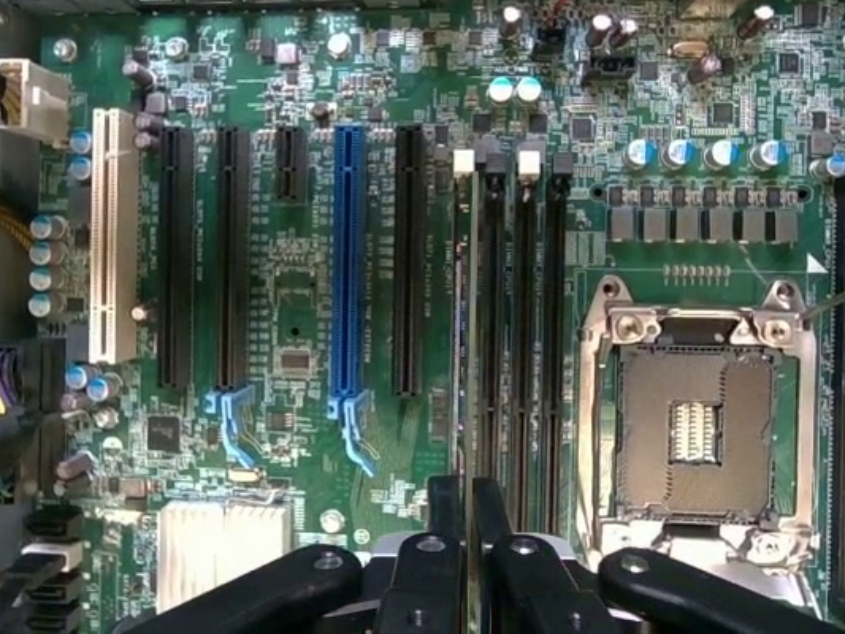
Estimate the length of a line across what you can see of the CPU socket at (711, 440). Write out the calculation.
Actual span ≈ 7.8 cm
Edges: (577, 437), (815, 443)
Apparent span = √((815 - 577)² + (443 - 437)²) = 238 px
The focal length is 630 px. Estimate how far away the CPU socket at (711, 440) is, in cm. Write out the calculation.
Distance from the camera = focal length · actual span / apparent span = 630 · 7.8 / 238 = 20.6 cm
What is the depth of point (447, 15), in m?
0.214
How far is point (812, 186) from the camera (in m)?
0.204
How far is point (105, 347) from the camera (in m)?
0.208
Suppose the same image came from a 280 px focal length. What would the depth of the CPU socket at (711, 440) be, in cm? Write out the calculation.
Distance from the camera = focal length · actual span / apparent span = 280 · 7.8 / 238 = 9.2 cm
